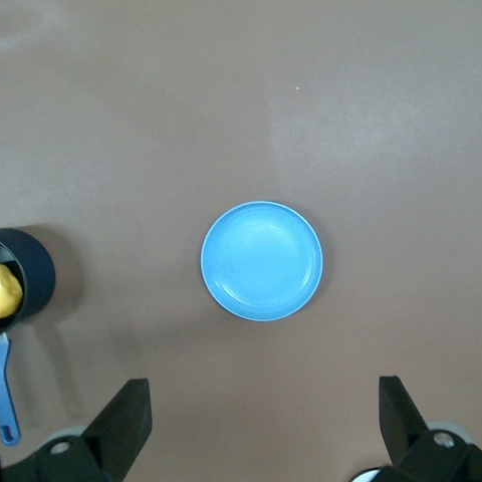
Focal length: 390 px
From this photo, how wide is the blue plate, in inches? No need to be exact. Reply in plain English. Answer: The real-world width of the blue plate is close to 8 in.
